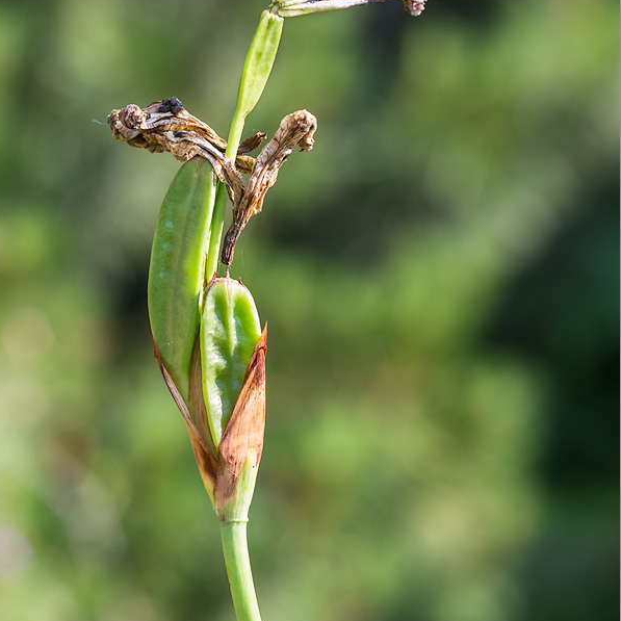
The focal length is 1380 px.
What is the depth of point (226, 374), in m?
0.230
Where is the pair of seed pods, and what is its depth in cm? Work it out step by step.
Position in the image: (204, 331)
Edges: (182, 165), (232, 496)
Apparent span = √((232 − 182)² + (496 − 165)²) = 335 px
True span ≈ 5.5 cm
Distance from the camera = focal length × true span ÷ apparent span = 1380 × 5.5 ÷ 335 = 22.7 cm
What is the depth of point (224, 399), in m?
0.233
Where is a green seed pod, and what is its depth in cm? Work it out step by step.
Position in the image: (181, 267)
Edges: (183, 398), (191, 159)
Apparent span = √((191 − 183)² + (398 − 159)²) = 239 px
True span ≈ 3.9 cm
Distance from the camera = focal length × true span ÷ apparent span = 1380 × 3.9 ÷ 239 = 22.5 cm
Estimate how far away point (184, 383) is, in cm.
23.1
